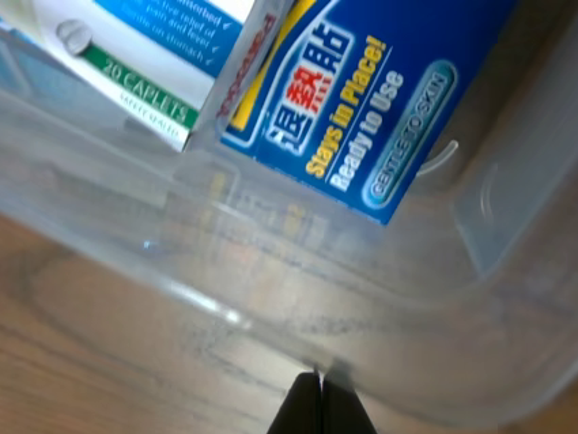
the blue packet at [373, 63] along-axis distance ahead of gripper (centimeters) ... 5.3
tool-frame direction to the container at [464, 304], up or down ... down
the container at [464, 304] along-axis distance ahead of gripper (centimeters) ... 7.9
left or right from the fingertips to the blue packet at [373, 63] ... right
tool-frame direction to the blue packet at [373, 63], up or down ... up
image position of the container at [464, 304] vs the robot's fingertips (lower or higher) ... higher
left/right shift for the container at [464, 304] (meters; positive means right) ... +0.058
